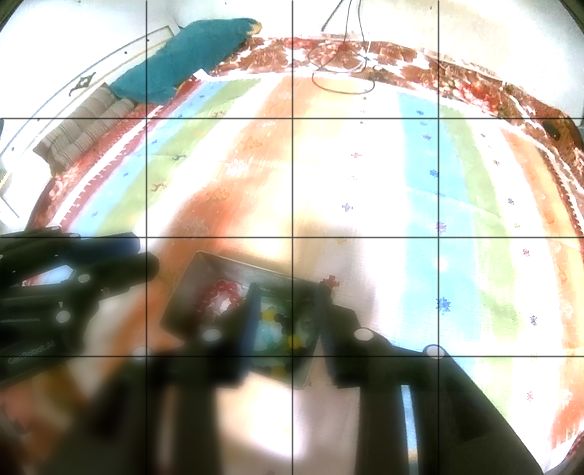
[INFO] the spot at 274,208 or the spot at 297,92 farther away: the spot at 297,92
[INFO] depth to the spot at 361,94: 498 mm
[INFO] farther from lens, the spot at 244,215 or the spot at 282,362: the spot at 244,215
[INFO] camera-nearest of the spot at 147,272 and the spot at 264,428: the spot at 147,272
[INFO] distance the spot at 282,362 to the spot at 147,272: 163 mm
